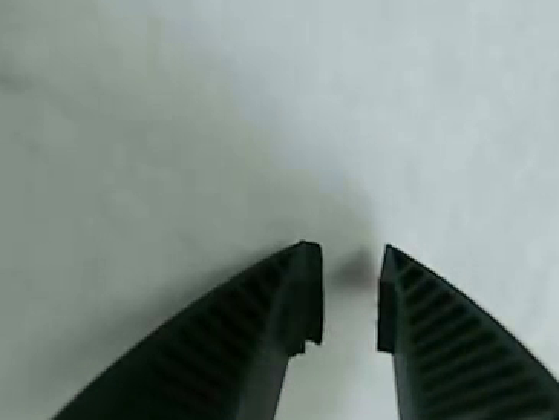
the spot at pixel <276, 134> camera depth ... 124 millimeters.
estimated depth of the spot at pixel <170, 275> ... 127 millimeters.
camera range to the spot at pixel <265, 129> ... 124 millimeters.
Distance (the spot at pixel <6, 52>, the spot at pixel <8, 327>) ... 47 millimeters.
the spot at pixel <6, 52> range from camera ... 119 millimeters.
